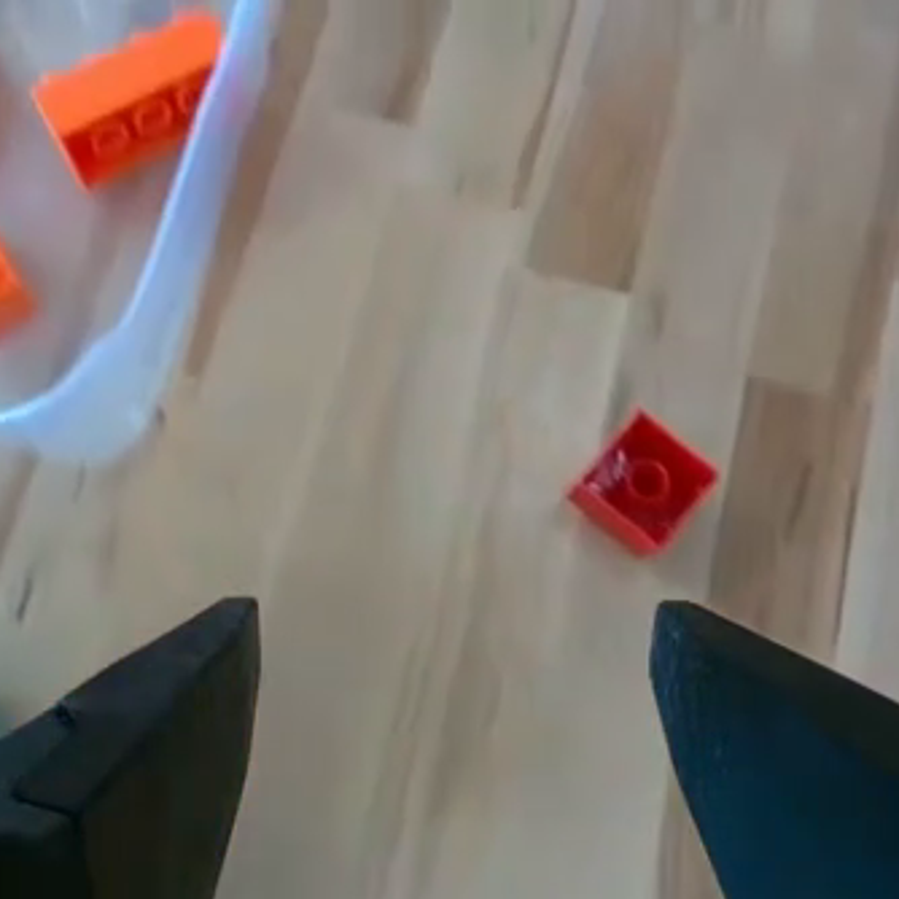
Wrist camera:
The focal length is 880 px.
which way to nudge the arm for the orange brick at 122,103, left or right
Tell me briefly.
I'm going with left.

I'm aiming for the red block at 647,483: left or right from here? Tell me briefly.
The answer is right.

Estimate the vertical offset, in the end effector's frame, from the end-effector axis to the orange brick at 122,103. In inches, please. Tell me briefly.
It's 3 inches up.

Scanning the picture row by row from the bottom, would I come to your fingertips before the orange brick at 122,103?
Yes.

